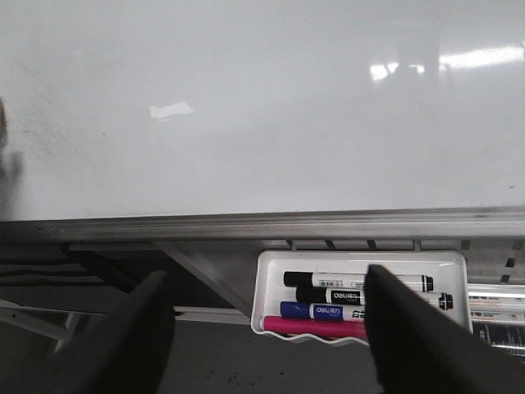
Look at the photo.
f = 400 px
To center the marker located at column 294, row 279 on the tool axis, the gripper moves 3.3 centimeters to the right and 16.6 centimeters down.
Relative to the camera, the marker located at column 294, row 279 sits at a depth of 42.1 centimeters.
